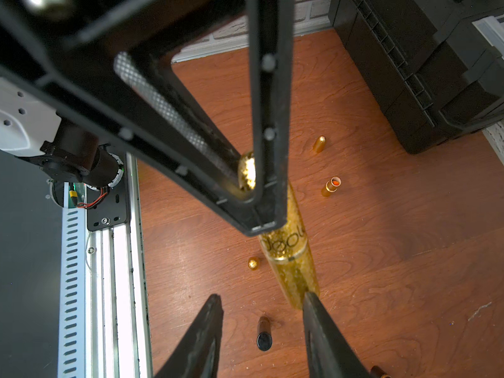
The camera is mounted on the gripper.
shift to point the fingers at the small dark cylinder at (265,339):
Left 0.1 cm and down 19.0 cm
the small dark cylinder at (265,339) observed depth:
26.5 cm
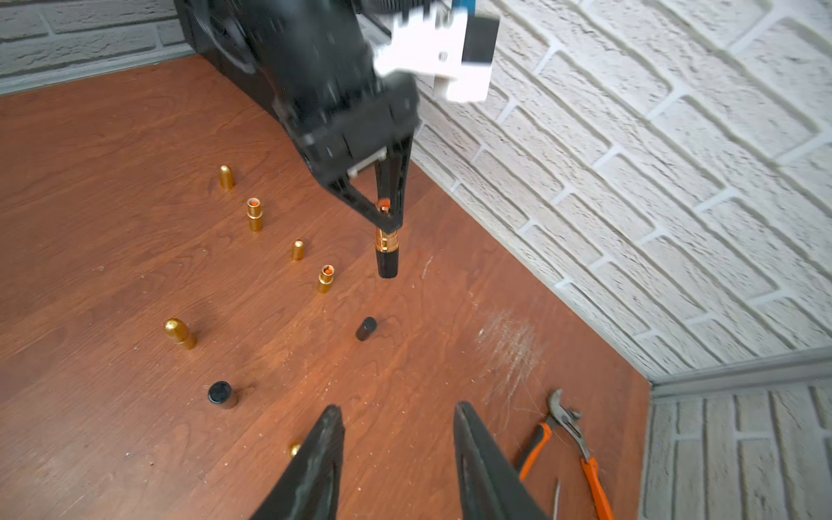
the gold tube at (177,331) observed depth:
31.0 cm
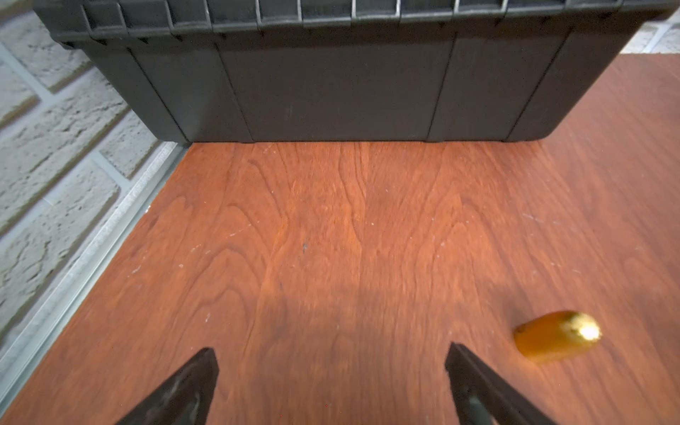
the glittery gold lipstick tube observed depth:
11.0 cm
